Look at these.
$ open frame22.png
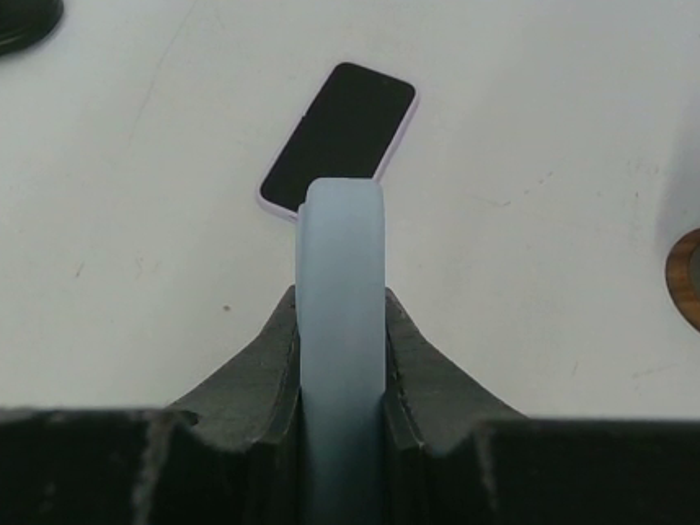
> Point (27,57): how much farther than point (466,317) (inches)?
3.4 inches
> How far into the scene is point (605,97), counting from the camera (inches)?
20.0 inches
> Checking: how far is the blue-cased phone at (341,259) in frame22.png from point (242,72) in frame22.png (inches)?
17.7 inches
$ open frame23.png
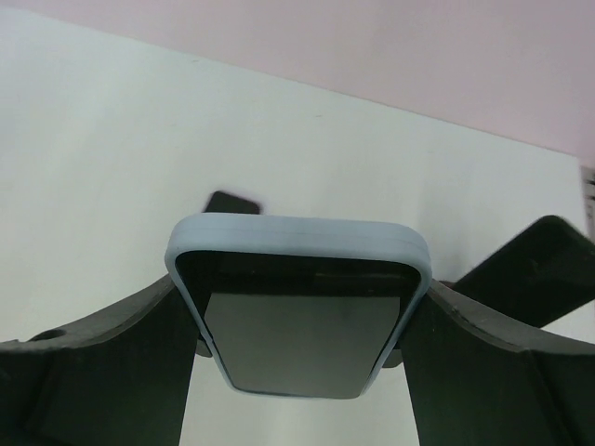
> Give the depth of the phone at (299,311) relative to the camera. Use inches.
4.5 inches
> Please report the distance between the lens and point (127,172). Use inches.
18.9 inches
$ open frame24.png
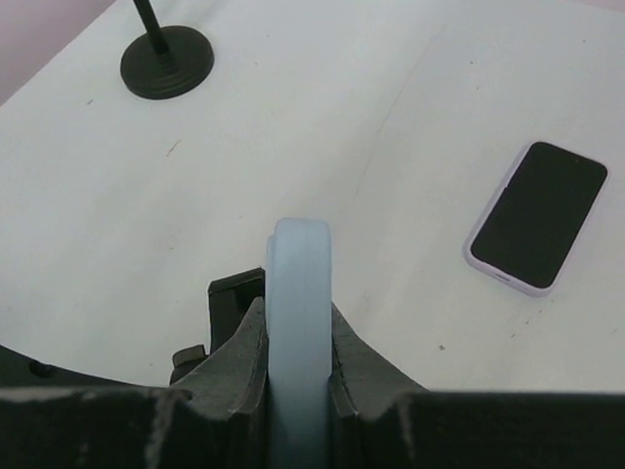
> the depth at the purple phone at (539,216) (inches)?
15.9 inches
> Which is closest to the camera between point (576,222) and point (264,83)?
point (576,222)
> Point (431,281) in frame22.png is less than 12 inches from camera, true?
no
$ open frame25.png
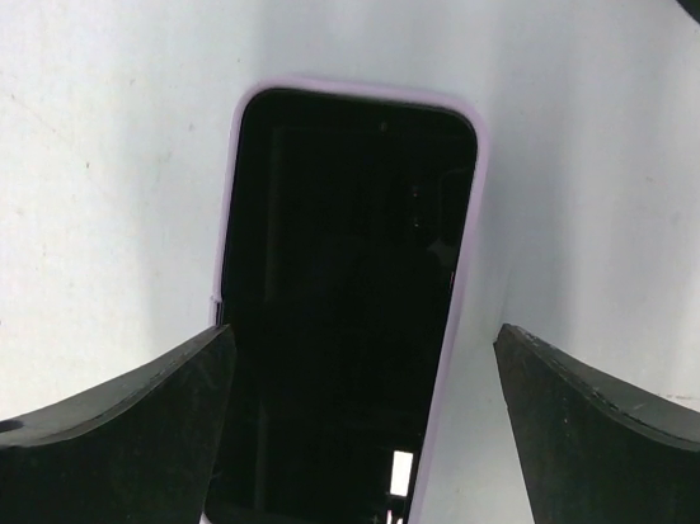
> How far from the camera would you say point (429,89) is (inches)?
5.8 inches
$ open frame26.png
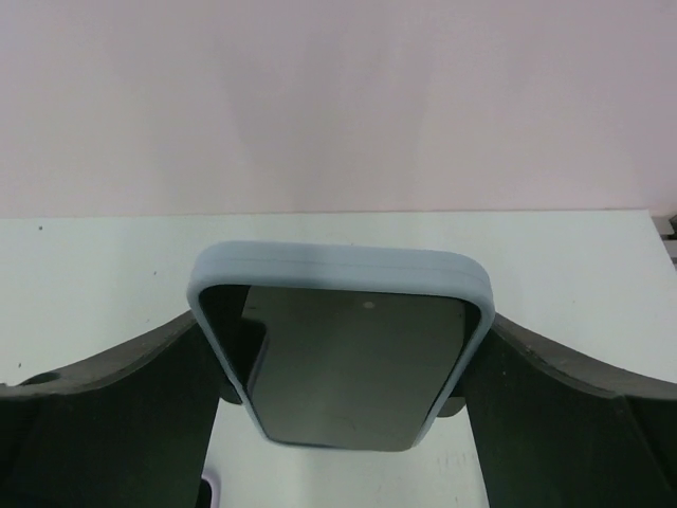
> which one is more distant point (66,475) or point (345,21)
point (345,21)
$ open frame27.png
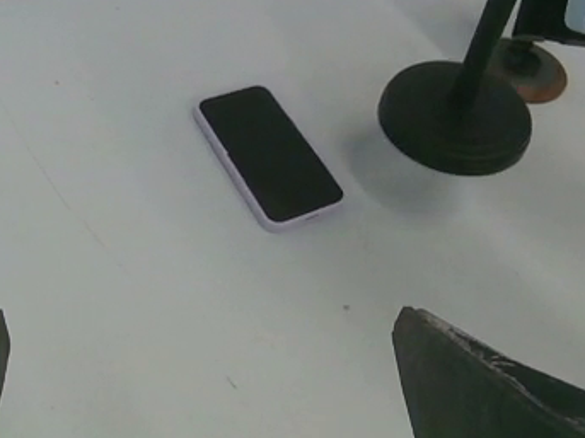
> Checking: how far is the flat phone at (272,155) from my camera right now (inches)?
21.9 inches
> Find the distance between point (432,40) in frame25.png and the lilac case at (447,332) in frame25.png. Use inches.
3.4 inches
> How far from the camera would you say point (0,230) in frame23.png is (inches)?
16.9 inches
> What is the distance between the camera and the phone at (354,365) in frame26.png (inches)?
5.2 inches
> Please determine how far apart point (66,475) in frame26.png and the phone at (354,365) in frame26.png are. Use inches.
3.2 inches
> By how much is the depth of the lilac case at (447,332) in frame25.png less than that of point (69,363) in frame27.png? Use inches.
10.8 inches
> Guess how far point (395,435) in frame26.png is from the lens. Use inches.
7.2 inches
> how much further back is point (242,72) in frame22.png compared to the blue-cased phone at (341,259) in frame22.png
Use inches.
16.3 inches
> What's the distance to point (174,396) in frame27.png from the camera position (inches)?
16.8 inches
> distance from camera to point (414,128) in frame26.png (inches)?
12.5 inches
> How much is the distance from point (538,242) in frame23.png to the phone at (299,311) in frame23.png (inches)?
10.7 inches
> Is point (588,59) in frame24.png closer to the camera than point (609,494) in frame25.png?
no
